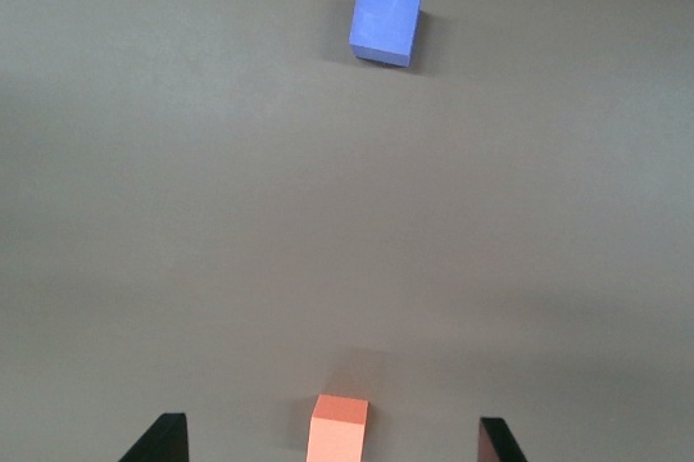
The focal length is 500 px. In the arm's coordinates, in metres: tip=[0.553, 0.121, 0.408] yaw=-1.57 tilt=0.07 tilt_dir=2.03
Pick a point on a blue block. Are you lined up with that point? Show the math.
Blue block: pixel (385, 16)
Where the gripper would land: (381, 244)
Gap right in the picture ≈ 0.009 m
Gap up in the picture ≈ 0.229 m
Picture right, in the arm's axes = (cos(yaw), sin(yaw)) = (cos(-1.57), sin(-1.57)) = (0.001, -1.000)
Picture up, in the arm's axes = (-sin(yaw), cos(yaw)) = (1.000, 0.001)
Move = gap right · picture right + gap up · picture up = 0.009 · (0.001, -1.000) + 0.229 · (1.000, 0.001) = (0.229, -0.009) m
Goal = tip + move = (0.553, 0.121) + (0.229, -0.009) = (0.782, 0.112) m
Distance to move = √(0.229² + (-0.009)²) = 0.229 m
Lined up (within 0.02 m)? 0.229 ≥ 0.02, so no
